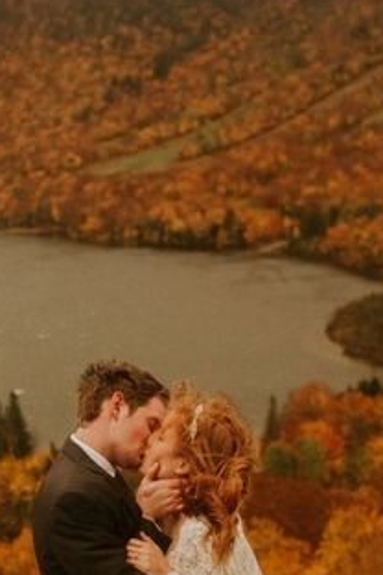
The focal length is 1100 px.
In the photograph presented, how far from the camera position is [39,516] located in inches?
209

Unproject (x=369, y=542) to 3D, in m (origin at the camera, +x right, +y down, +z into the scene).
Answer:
(9.93, 14.24, 60.33)

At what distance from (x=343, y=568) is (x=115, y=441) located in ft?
180

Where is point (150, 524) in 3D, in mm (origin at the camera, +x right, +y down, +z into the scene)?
(-215, 1243, 5651)

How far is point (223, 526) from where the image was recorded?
5.44 m

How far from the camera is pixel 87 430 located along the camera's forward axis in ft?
18.0

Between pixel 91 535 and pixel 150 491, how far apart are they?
0.37 meters

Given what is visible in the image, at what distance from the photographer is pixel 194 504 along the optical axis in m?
5.44

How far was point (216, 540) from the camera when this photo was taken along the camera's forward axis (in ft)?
17.8

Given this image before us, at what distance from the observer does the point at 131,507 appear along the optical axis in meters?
5.53

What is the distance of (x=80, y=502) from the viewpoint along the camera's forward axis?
5248 millimetres

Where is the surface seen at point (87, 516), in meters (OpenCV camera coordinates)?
(-0.51, 1.12, 5.26)

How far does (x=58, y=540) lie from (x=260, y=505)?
6670 centimetres

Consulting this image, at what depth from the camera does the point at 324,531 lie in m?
64.2

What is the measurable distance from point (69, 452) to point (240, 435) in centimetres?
87

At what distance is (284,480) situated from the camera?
77406mm
